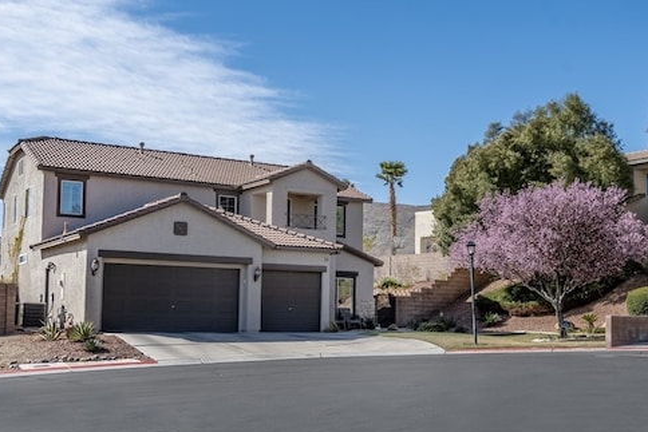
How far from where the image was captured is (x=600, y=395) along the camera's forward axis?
51.7 ft

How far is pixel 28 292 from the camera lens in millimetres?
35279

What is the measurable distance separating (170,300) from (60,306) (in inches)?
161

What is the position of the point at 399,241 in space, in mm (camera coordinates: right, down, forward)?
(6675, 2250, 77313)

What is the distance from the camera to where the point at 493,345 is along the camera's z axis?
96.0ft

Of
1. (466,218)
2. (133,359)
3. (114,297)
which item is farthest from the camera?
(466,218)

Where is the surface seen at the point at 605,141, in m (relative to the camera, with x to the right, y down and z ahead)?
(13.13, -3.50, 41.15)

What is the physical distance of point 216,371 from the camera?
20058mm

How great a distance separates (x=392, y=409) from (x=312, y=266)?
1982cm

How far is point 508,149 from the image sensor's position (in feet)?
139

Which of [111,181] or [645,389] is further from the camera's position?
[111,181]

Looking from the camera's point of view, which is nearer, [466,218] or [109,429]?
[109,429]

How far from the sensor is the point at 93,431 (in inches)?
454

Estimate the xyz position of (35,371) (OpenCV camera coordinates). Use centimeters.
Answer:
(-701, 378, 2090)

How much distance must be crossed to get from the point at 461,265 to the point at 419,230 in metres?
21.4

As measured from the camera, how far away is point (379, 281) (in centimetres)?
4779

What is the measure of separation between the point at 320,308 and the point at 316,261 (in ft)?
6.07

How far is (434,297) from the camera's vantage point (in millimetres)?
42735

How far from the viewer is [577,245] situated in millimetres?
33486

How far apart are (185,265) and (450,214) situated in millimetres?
18176

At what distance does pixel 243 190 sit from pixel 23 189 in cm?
965

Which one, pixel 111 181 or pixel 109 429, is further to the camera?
pixel 111 181

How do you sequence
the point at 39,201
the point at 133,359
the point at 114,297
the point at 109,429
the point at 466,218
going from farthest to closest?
the point at 466,218 > the point at 39,201 > the point at 114,297 > the point at 133,359 > the point at 109,429
